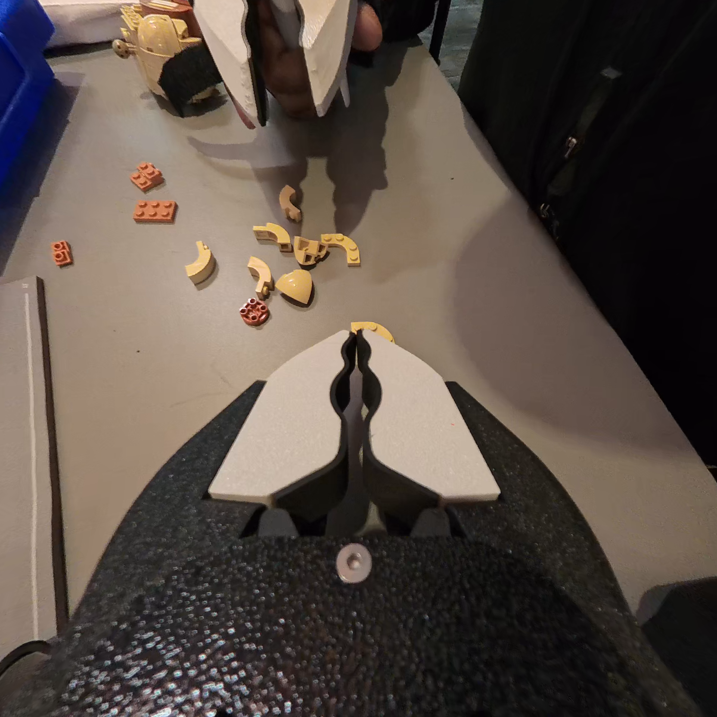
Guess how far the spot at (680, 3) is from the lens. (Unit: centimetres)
12.0 centimetres
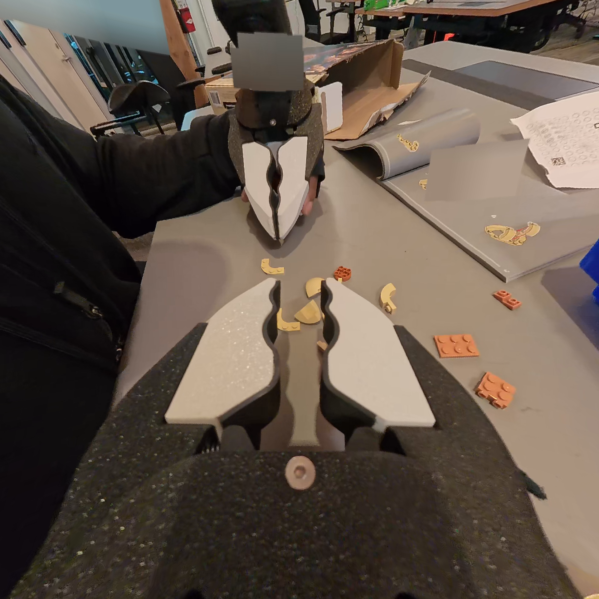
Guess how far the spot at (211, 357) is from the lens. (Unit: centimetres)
7.9 centimetres
